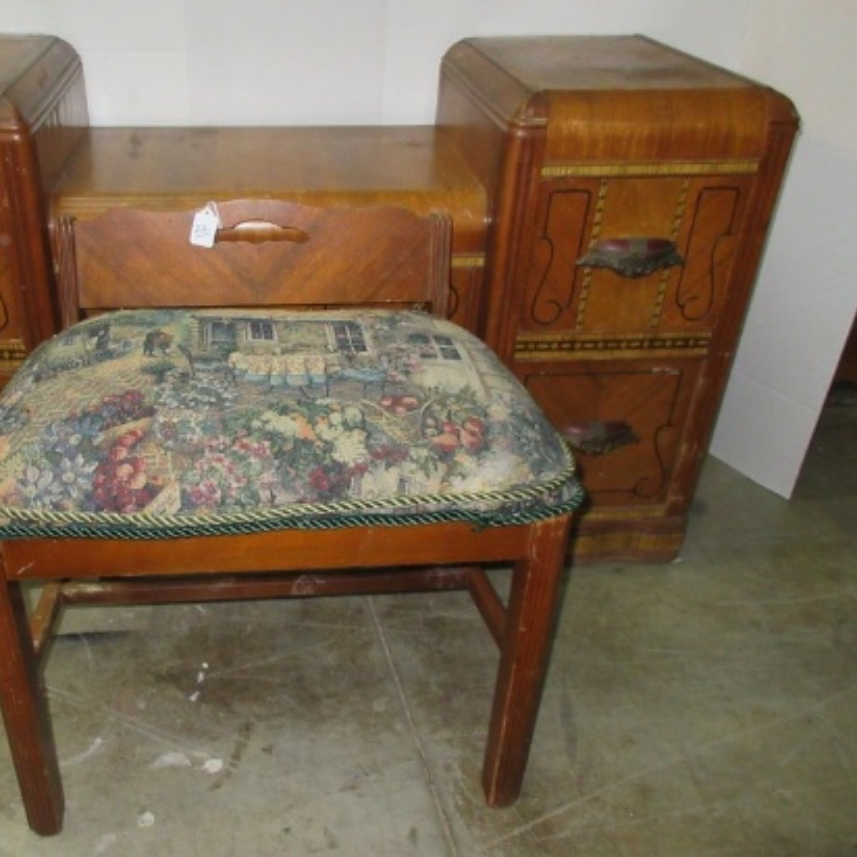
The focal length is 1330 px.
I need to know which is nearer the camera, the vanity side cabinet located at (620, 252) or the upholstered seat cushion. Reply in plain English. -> I'd say the upholstered seat cushion.
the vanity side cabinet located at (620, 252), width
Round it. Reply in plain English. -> Looks like 0.3 m.
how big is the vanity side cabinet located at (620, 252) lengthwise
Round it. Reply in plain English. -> About 0.6 m, I think.
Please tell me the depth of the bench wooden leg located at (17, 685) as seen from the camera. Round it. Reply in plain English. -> Depth: 1.3 m.
